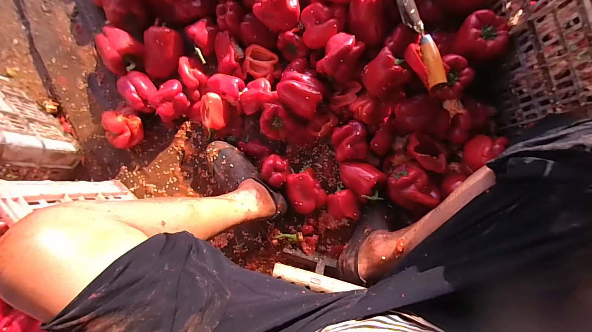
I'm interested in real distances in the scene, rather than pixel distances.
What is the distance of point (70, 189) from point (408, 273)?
0.619m

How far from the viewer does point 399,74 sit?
51.3cm

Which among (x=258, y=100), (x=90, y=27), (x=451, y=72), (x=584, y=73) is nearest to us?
(x=584, y=73)

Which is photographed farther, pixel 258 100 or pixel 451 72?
pixel 258 100

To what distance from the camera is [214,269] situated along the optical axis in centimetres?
37.5

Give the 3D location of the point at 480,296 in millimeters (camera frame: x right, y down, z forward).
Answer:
(248, 175, 374)

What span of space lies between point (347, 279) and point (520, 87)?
48.9cm

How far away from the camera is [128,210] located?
0.355 m

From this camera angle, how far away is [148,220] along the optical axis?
367mm

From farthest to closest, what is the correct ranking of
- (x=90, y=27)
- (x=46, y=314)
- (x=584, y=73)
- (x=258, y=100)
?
(x=90, y=27)
(x=258, y=100)
(x=584, y=73)
(x=46, y=314)

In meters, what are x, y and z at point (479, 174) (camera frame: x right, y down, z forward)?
(0.279, 0.013, 0.424)

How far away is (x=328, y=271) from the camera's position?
0.627 m

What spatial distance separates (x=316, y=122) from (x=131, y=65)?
46.8 centimetres

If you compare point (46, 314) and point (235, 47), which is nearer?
point (46, 314)

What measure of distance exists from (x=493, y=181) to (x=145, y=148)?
0.729 meters

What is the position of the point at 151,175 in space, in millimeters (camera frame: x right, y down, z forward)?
(-359, 25, 686)

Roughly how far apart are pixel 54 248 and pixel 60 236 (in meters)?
0.013

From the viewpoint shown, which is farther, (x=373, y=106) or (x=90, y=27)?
(x=90, y=27)

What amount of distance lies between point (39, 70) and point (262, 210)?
744mm

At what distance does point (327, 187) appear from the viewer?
2.155ft

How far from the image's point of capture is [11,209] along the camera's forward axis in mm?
423

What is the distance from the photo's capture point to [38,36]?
29.14 inches

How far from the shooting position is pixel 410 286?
1.141 feet
